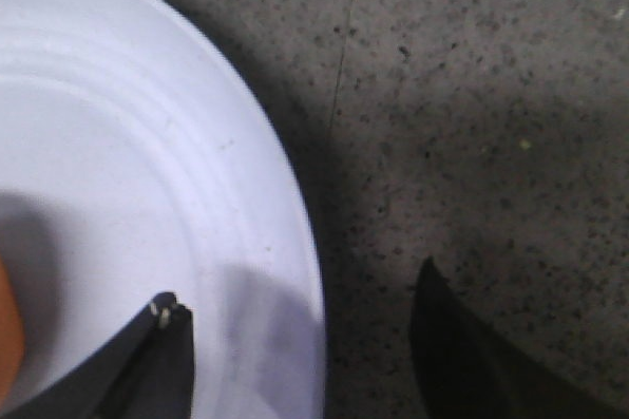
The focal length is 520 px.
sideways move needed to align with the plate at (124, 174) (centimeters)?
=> 5.4 centimeters to the left
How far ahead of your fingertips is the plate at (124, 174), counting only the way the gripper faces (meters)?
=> around 0.053 meters
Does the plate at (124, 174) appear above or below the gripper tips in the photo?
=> above
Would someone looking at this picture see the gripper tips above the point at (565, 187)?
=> no
